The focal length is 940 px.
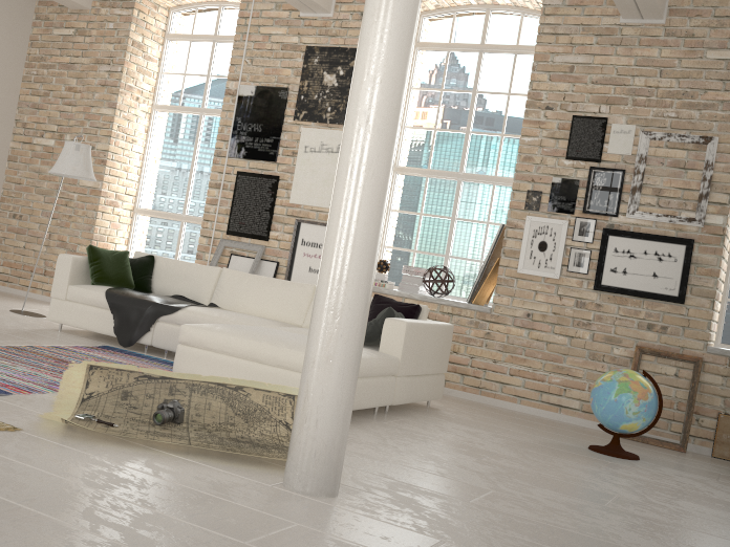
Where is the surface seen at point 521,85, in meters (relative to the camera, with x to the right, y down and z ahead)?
(1.52, -1.85, 9.31)

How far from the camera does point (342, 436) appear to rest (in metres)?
3.95

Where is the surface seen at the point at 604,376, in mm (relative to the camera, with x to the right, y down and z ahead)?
(1657, 715, 6827)

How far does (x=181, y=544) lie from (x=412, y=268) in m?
6.41

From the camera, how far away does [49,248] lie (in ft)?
34.9

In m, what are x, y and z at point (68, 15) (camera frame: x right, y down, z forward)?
(-3.55, -3.11, 10.80)

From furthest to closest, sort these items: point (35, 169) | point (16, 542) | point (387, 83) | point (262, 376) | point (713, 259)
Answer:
point (35, 169), point (713, 259), point (262, 376), point (387, 83), point (16, 542)

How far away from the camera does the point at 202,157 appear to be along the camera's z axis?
1071 cm

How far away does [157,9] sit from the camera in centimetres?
1080

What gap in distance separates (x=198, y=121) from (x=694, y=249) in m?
5.62

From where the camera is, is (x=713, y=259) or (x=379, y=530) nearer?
(x=379, y=530)

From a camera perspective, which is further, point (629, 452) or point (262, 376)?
point (629, 452)

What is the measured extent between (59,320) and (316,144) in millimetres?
3114

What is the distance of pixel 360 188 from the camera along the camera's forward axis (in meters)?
3.91

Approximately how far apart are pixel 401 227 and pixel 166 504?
6569 mm

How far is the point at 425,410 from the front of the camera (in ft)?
23.9

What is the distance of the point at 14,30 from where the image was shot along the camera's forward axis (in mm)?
10775

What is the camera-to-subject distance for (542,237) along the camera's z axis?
332 inches

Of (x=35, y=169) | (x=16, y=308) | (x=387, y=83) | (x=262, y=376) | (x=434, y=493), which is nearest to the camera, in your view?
(x=387, y=83)

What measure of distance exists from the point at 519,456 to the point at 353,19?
5.06 m

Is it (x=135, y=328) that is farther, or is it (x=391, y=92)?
(x=135, y=328)

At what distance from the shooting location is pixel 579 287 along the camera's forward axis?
8.29 metres

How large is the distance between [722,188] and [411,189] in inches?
117
